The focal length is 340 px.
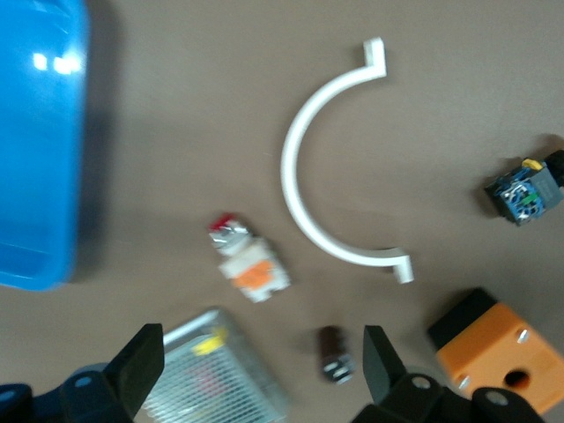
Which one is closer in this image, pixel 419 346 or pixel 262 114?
pixel 262 114

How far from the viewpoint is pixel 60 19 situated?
0.892ft

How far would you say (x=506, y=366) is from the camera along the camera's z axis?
0.269 metres

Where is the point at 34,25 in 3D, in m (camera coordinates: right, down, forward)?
(-0.202, -0.153, 0.275)

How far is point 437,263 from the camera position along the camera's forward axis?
31.1 cm

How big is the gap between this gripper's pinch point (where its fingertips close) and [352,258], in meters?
0.142

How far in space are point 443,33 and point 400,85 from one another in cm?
4.9

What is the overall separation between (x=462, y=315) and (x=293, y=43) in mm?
277

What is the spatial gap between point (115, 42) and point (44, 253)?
203 millimetres

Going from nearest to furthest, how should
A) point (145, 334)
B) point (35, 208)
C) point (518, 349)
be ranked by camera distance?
1. point (145, 334)
2. point (518, 349)
3. point (35, 208)

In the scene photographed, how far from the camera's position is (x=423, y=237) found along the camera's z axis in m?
0.305

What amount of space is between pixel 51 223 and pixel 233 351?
8.14 inches

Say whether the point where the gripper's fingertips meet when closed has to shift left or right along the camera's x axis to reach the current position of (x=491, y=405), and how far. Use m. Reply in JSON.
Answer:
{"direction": "right", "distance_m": 0.067}

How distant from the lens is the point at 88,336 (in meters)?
0.349

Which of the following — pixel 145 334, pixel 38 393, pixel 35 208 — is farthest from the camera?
pixel 38 393

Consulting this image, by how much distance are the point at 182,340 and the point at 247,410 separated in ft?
0.288

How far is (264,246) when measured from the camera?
296mm

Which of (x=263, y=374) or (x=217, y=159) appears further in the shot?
(x=263, y=374)

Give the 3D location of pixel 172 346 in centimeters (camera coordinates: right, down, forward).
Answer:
(-10.3, 12.0, 31.1)

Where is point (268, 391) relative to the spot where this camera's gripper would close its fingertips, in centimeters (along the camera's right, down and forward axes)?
(-0.6, 10.8, 16.3)

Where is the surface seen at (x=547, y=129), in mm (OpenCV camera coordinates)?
(216, -71, 278)

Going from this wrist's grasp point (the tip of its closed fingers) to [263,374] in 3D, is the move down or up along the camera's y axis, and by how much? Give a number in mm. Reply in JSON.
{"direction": "down", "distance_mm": 96}

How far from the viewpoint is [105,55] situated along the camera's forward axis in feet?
0.914

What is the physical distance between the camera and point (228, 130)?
0.290m

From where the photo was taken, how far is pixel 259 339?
1.114 feet

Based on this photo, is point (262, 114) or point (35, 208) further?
point (35, 208)

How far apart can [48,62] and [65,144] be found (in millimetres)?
75
